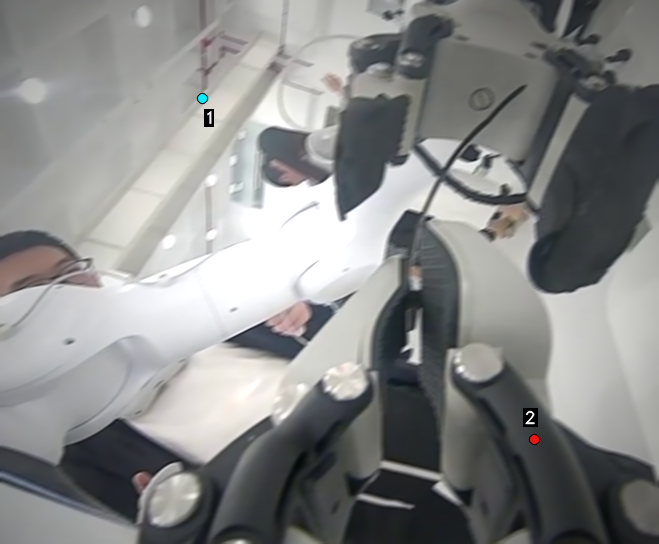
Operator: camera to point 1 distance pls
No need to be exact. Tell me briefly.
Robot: Estimated at 6.6 m.
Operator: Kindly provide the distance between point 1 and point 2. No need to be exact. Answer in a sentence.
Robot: It's about 7.2 m.
